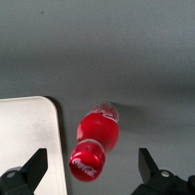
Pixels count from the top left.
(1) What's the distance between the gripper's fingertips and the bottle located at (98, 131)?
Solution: roughly 2.1 centimetres
